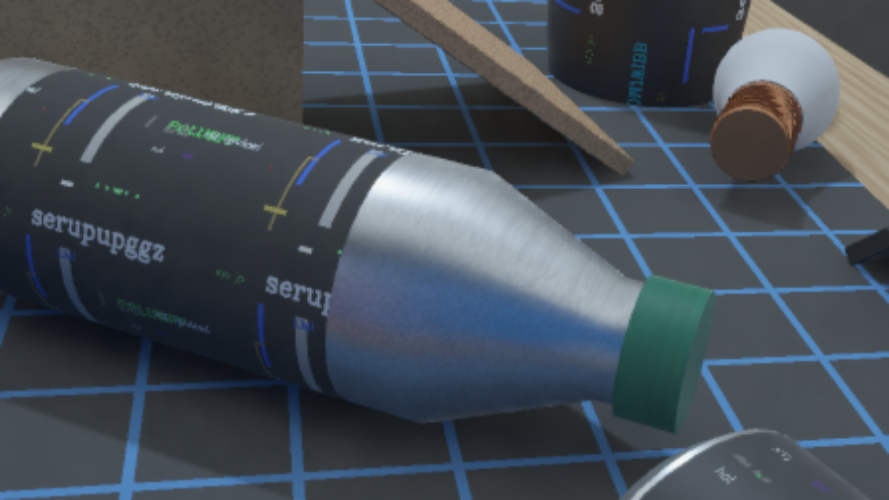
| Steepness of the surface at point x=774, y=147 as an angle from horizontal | 90 deg |
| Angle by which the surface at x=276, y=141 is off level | 7 deg |
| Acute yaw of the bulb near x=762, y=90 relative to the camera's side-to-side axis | 67 deg |
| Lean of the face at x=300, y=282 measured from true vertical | 22 deg |
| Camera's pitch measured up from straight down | 61 deg |
